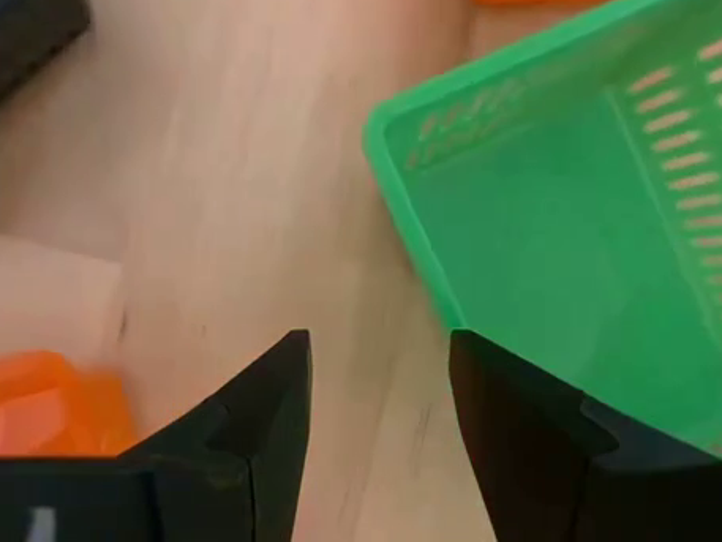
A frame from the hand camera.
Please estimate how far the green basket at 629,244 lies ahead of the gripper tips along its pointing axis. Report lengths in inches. ~2.8 inches.
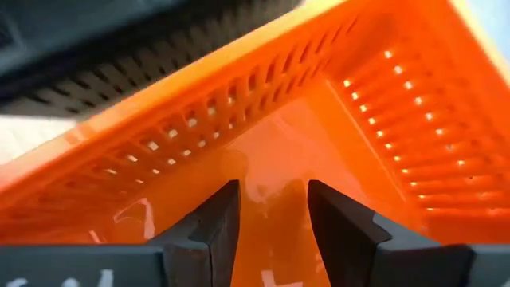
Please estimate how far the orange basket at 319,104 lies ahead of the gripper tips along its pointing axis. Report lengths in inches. ~1.7 inches.
